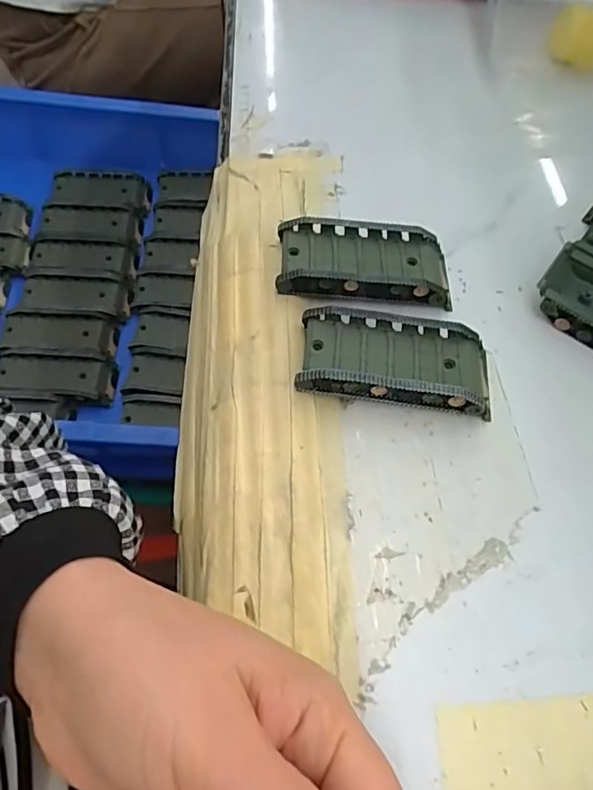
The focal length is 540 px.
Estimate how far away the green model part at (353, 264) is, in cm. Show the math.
Edges: (281, 253), (446, 270)
Real size ≈ 9.2 cm
Size in pixels = sqrt((446 - 281)^2 + (270 - 253)^2) = 166 px
Distance = focal length * real size / size in pixels = 540 * 9.2 / 166 = 29.9 cm
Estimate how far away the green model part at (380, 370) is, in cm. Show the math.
Edges: (304, 344), (488, 374)
Real size ≈ 9.3 cm
Size in pixels = sqrt((488 - 304)^2 + (374 - 344)^2) = 186 px
Distance = focal length * real size / size in pixels = 540 * 9.3 / 186 = 27.0 cm
